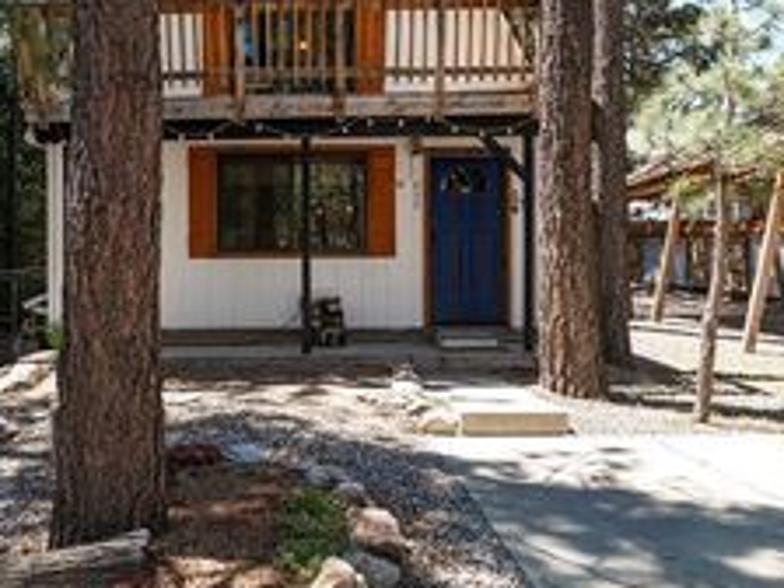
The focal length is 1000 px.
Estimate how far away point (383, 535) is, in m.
4.543
